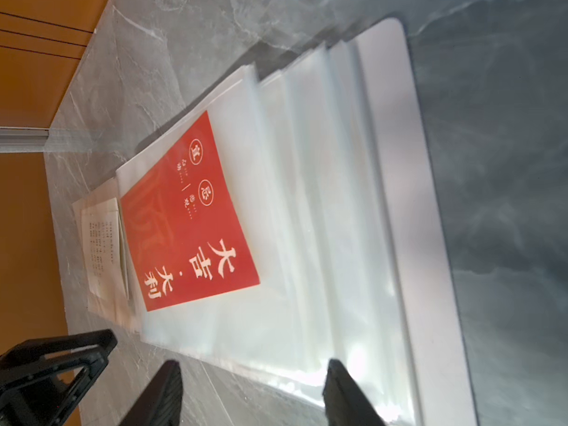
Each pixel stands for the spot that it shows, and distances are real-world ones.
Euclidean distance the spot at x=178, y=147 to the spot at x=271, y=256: 9 cm
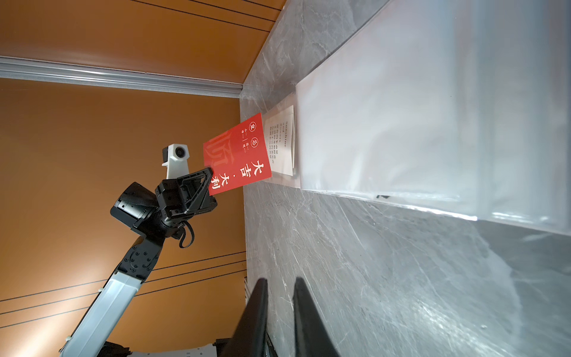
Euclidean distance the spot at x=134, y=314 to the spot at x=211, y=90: 80 cm
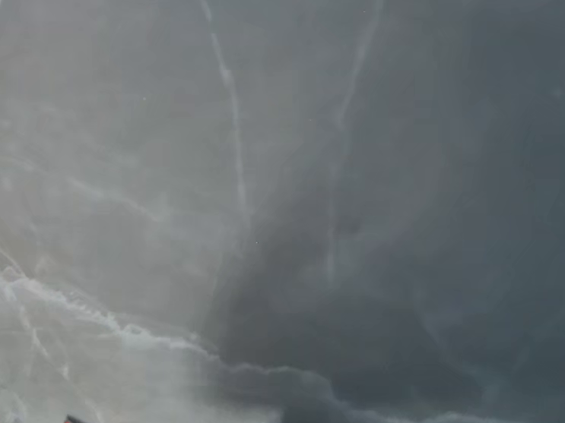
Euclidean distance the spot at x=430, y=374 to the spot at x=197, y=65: 6 cm
